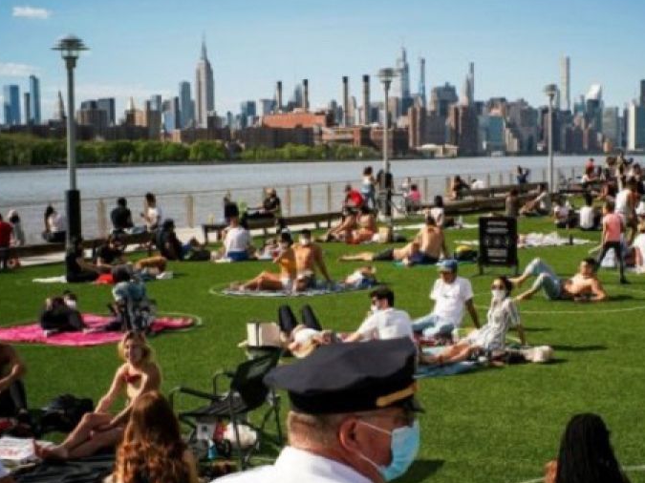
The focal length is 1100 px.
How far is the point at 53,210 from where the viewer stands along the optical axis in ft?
114

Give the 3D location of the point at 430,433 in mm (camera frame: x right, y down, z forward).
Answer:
(1132, 2022, 11437)

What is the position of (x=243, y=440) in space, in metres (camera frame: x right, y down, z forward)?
(-0.80, 2.01, 11.10)

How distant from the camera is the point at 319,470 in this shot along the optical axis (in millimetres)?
2722

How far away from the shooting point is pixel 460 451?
1067 centimetres

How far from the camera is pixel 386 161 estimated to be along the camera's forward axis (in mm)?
41312

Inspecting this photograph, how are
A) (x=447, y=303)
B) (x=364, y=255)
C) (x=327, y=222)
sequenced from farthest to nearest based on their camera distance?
(x=327, y=222)
(x=364, y=255)
(x=447, y=303)

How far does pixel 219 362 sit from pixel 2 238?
16095mm

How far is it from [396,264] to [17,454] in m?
17.1

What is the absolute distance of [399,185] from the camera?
186 feet

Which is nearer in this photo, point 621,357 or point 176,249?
point 621,357

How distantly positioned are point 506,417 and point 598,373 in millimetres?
2570

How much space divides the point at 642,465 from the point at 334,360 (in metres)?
7.83

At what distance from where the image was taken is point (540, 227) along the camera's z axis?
1505 inches

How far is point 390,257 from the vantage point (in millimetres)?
29255

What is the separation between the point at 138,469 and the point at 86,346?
1019cm

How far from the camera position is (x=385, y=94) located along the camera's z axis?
4310 cm

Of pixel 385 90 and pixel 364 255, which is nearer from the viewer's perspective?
pixel 364 255

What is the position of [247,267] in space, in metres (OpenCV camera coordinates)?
(-1.91, 0.67, 28.13)

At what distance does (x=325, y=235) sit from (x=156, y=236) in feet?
21.9

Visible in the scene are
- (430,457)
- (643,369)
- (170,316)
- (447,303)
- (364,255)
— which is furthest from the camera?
(364,255)

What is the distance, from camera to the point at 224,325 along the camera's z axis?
19.2m

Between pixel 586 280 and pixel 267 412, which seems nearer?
pixel 267 412
